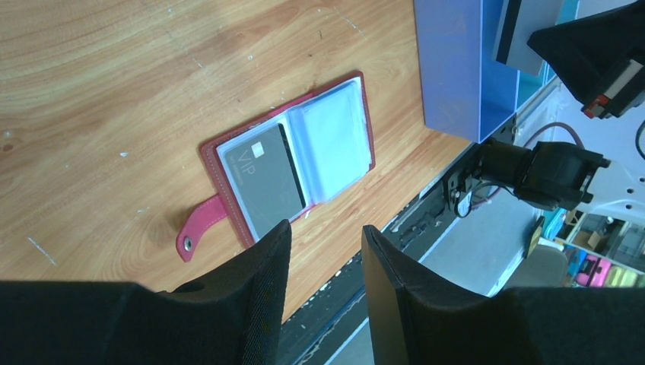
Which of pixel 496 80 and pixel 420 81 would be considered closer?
pixel 420 81

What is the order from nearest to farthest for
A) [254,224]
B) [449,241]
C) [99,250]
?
1. [99,250]
2. [254,224]
3. [449,241]

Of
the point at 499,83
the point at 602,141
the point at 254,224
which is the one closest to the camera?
the point at 254,224

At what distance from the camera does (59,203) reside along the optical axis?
18.5 centimetres

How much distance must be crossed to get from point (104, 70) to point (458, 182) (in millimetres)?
445

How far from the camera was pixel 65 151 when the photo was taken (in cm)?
17.9

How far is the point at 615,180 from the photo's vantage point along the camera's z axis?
1.261 feet

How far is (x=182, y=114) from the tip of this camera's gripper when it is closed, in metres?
0.131

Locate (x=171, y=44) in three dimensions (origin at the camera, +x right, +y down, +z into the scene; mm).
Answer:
(-94, -85, 195)

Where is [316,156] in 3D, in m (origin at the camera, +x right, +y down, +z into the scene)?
(-0.011, -0.026, 0.283)

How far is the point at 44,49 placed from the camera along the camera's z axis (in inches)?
6.32

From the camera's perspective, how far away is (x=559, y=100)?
68.4cm

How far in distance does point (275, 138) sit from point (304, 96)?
0.139 feet

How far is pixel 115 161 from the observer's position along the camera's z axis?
0.197 metres

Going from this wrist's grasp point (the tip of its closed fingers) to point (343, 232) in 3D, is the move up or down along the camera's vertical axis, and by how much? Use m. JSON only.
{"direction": "down", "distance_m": 0.033}

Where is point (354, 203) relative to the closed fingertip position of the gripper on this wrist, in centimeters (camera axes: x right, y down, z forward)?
(2.8, 0.0, 20.9)

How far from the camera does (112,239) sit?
210mm

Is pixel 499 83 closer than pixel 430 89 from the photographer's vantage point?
No

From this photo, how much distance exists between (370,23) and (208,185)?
0.641 feet

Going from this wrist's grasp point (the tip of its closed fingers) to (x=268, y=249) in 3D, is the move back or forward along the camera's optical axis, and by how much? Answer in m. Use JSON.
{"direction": "back", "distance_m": 0.044}

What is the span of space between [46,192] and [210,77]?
0.115 metres

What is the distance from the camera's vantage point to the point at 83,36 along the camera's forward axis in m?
0.168

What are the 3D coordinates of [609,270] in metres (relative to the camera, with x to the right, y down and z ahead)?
(3.182, 0.954, 3.671)

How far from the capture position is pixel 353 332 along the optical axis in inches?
17.51

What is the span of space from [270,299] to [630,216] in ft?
1.493

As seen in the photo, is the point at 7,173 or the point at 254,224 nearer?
the point at 7,173

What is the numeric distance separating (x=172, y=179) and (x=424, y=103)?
28.0cm
